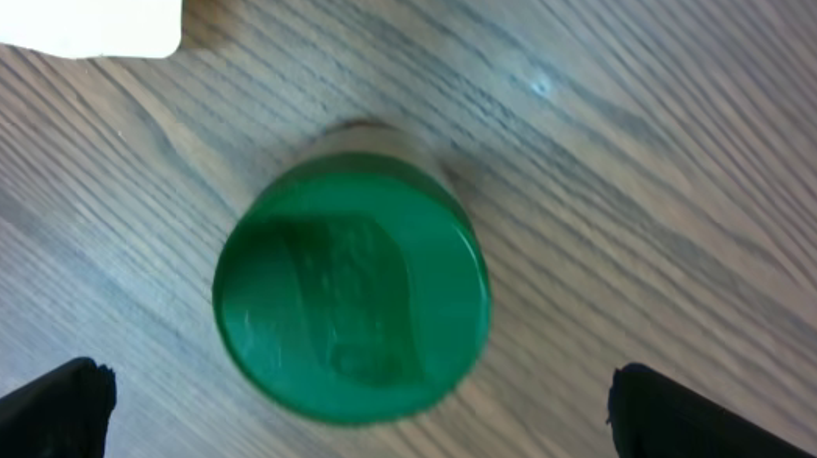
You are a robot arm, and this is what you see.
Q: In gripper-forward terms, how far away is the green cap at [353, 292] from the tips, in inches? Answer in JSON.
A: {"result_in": 0.9}
